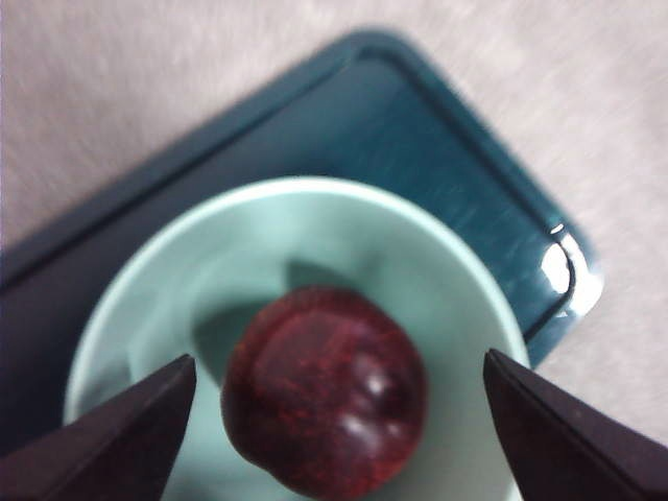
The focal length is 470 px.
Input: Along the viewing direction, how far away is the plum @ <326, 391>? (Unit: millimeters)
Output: Approximately 128 mm
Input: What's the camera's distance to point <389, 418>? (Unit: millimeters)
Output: Approximately 131 mm
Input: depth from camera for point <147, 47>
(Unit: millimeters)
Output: Approximately 207 mm
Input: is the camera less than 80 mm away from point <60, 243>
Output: No
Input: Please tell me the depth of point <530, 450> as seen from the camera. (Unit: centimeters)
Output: Approximately 9.8 cm
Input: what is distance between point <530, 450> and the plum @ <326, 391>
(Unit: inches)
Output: Approximately 2.1 in
